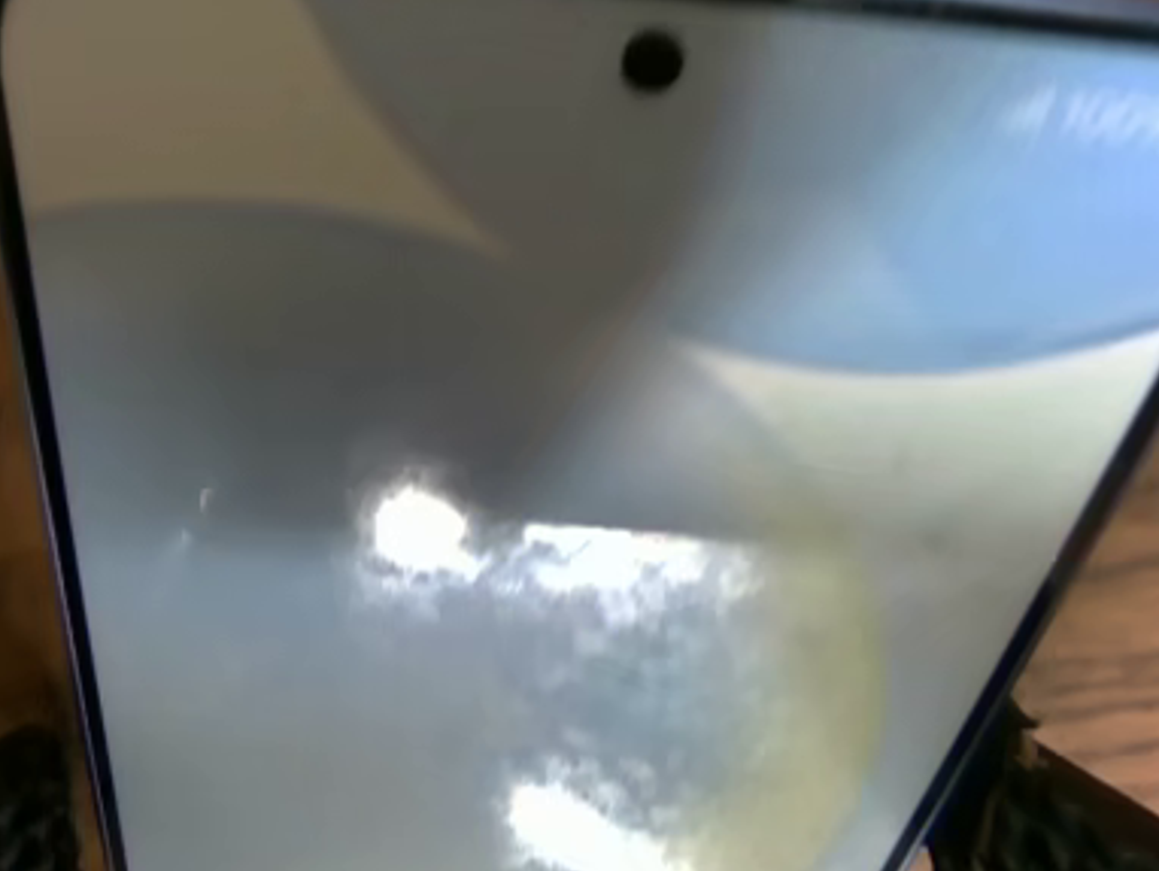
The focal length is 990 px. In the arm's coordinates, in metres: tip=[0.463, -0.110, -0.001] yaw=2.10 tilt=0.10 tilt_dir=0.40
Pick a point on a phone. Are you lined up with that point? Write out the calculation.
Phone: pixel (617, 295)
Where the gripper would land: (465, 779)
Error right in the picture: about 0.010 m
Error up in the picture: about 0.052 m
Picture right, in the arm's axes = (cos(yaw), sin(yaw)) = (cos(2.10), sin(2.10)) = (-0.505, 0.863)
Picture up, in the arm's axes = (-sin(yaw), cos(yaw)) = (-0.863, -0.505)
Move = error right * picture right + error up * picture up = 0.010 * (-0.505, 0.863) + 0.052 * (-0.863, -0.505) = (-0.050, -0.018) m
New position = tip + move = (0.463, -0.110) + (-0.050, -0.018) = (0.413, -0.128) m
Length of the move = sqrt((-0.050)^2 + (-0.018)^2) = 0.053 m
Lined up (within 0.02 m)? 0.053 >= 0.02, so no
